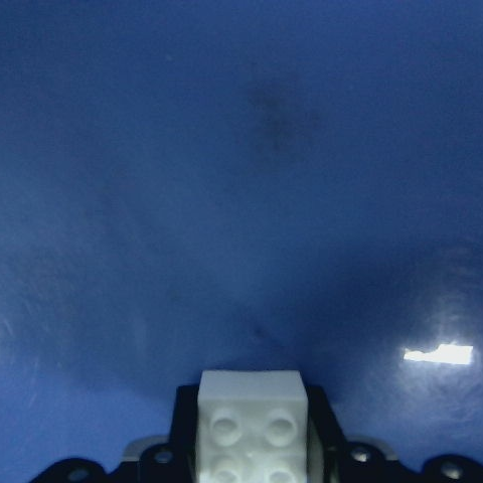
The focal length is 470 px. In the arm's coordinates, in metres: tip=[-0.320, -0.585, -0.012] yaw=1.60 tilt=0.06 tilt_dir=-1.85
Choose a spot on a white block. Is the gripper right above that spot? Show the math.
White block: at (253, 423)
Where the gripper would land: (254, 410)
Gap right in the picture ≈ -0.001 m
Gap up in the picture ≈ 0.010 m (as if seen from straight overhead; perspective puts the point's pixel below the landing spot)
Picture right, in the arm's axes = (cos(yaw), sin(yaw)) = (cos(1.60), sin(1.60)) = (-0.029, 1.000)
Picture up, in the arm's axes = (-sin(yaw), cos(yaw)) = (-1.000, -0.029)
Move = gap right * picture right + gap up * picture up = -0.001 * (-0.029, 1.000) + 0.010 * (-1.000, -0.029) = (-0.010, -0.001) m
Target = tip + move = (-0.320, -0.585) + (-0.010, -0.001) = (-0.330, -0.586) m
Length of the move = sqrt((-0.010)^2 + (-0.001)^2) = 0.010 m
Lined up (within 0.02 m)? 0.010 < 0.02, so yes
